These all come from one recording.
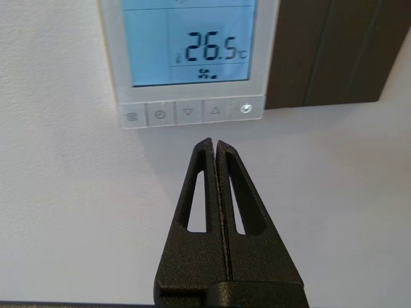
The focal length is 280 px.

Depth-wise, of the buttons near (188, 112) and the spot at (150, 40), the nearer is the spot at (150, 40).
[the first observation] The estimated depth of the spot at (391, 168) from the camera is 23.3 cm.
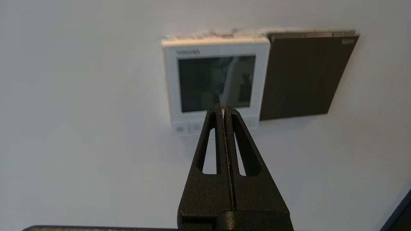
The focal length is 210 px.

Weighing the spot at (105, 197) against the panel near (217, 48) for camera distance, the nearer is the panel near (217, 48).
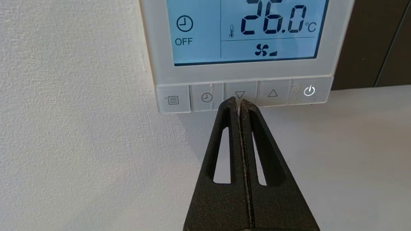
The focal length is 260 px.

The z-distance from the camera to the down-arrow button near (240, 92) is 11.9 cm.
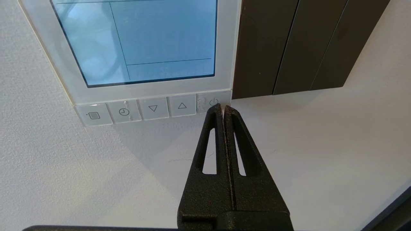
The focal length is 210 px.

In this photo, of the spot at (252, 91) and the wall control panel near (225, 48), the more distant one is the spot at (252, 91).
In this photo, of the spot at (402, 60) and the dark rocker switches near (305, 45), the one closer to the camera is the dark rocker switches near (305, 45).
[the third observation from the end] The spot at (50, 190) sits 22.1 cm from the camera.
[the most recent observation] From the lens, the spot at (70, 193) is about 17.1 cm away.
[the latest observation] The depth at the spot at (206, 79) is 10.9 cm.
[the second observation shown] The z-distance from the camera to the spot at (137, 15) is 15.1 cm.
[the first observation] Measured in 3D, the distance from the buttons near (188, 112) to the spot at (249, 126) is 4.9 cm.
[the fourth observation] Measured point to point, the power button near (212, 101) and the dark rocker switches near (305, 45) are 6.0 cm apart.
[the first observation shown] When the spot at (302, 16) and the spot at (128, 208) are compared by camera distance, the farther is the spot at (128, 208).
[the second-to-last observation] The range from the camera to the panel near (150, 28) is 10.0 cm.
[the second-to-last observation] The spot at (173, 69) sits 11.0 cm from the camera.
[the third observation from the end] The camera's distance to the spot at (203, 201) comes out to 6.8 cm.
